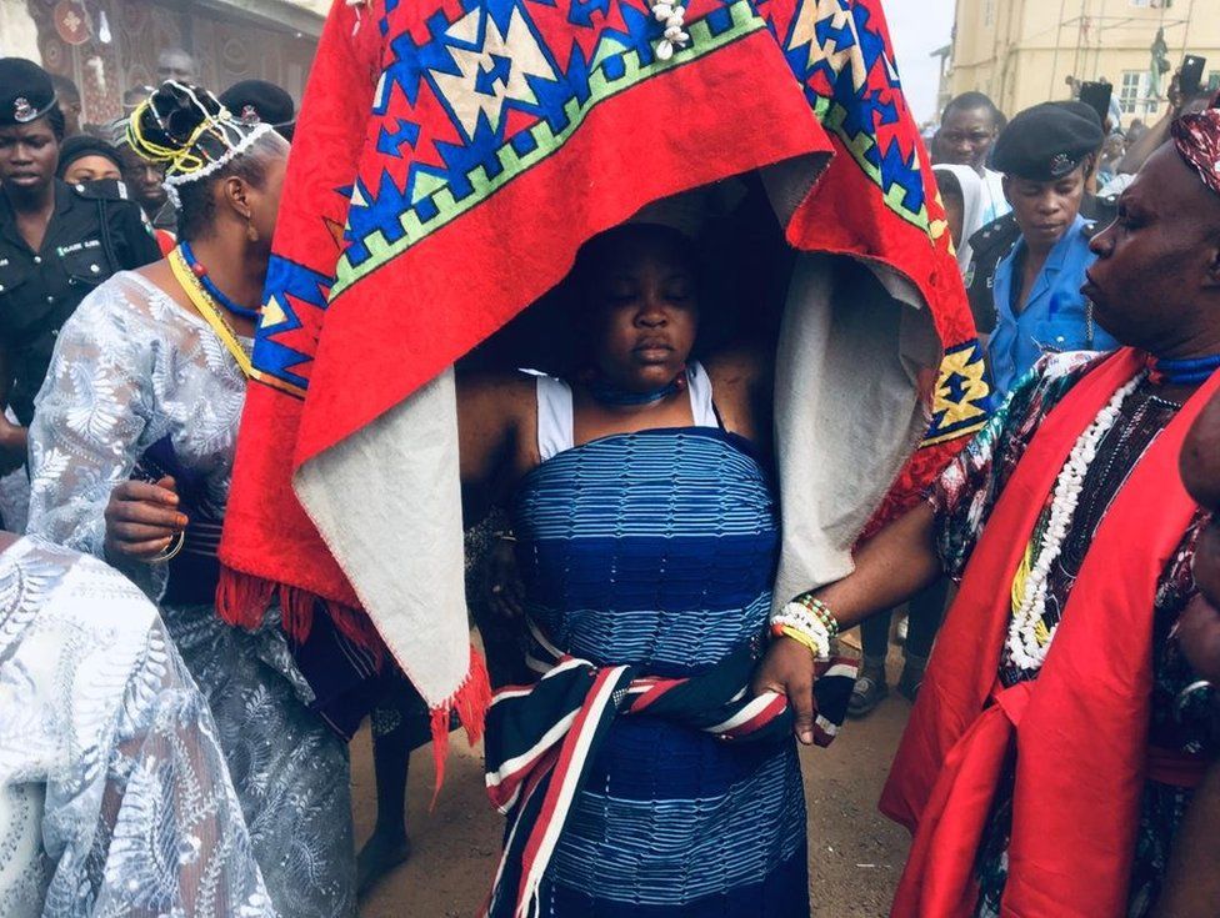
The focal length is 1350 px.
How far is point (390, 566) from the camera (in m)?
1.508
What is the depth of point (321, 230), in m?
1.520
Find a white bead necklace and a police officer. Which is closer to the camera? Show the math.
White bead necklace: pixel (1059, 532), depth ≈ 156.9 cm
Police officer: pixel (1045, 242), depth ≈ 300.2 cm
Depths: 156.9 < 300.2
Closer: white bead necklace
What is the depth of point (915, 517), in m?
1.776
